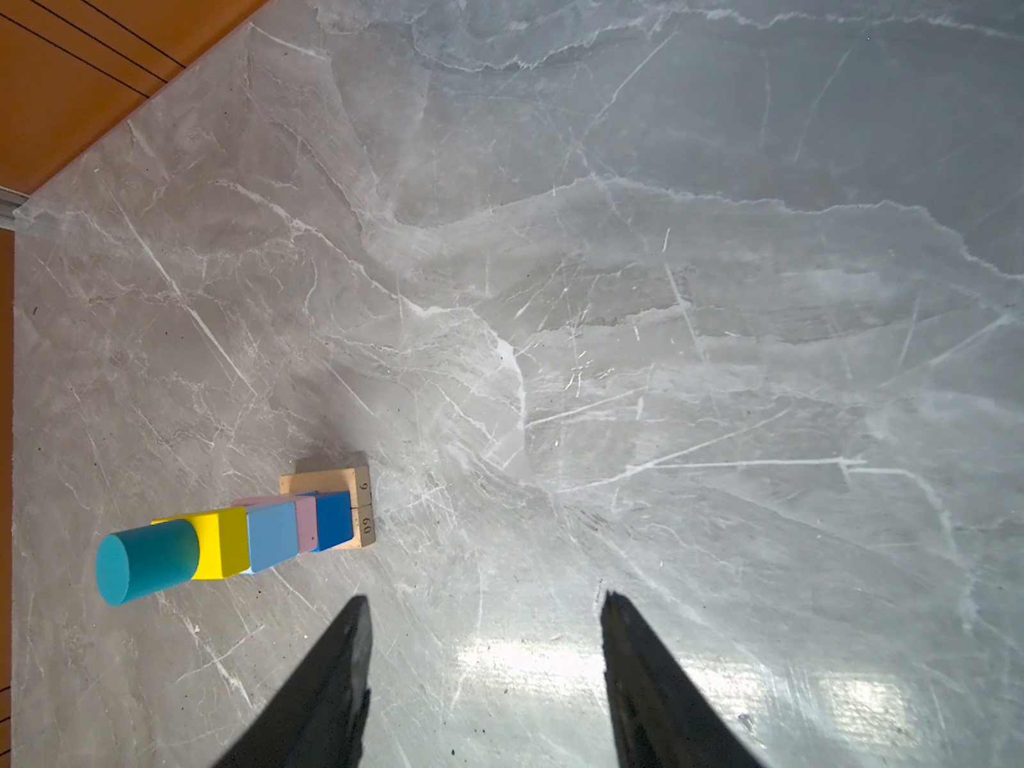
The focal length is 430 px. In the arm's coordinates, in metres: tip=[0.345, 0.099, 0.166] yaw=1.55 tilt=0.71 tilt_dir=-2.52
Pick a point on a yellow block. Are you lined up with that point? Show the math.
Yellow block: pixel (222, 532)
Going straight down, the gripper lands at: (615, 495)
Gap right in the image ≈ -0.172 m
Gap up in the image ≈ -0.014 m
Image right, in the arm's axes = (cos(yaw), sin(yaw)) = (cos(1.55), sin(1.55)) = (0.021, 1.000)
Image up, in the arm's axes = (-sin(yaw), cos(yaw)) = (-1.000, 0.021)
Move = gap right × image right + gap up × image up = -0.172 × (0.021, 1.000) + (-0.014) × (-1.000, 0.021) = (0.010, -0.172) m
Goal = tip + move = (0.345, 0.099) + (0.010, -0.172) = (0.355, -0.073) m
Distance to move = √(0.010² + (-0.172)²) = 0.172 m
Lined up (within 0.02 m)? 0.172 ≥ 0.02, so no
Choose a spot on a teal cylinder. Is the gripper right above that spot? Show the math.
Teal cylinder: pixel (145, 558)
Going straight down, the gripper lands at: (615, 495)
Gap right in the image ≈ -0.188 m
Gap up in the image ≈ -0.021 m
Image right, in the arm's axes = (cos(yaw), sin(yaw)) = (cos(1.55), sin(1.55)) = (0.021, 1.000)
Image up, in the arm's axes = (-sin(yaw), cos(yaw)) = (-1.000, 0.021)
Move = gap right × image right + gap up × image up = -0.188 × (0.021, 1.000) + (-0.021) × (-1.000, 0.021) = (0.017, -0.188) m
Goal = tip + move = (0.345, 0.099) + (0.017, -0.188) = (0.362, -0.089) m
Distance to move = √(0.017² + (-0.188)²) = 0.189 m
Lined up (within 0.02 m)? 0.189 ≥ 0.02, so no
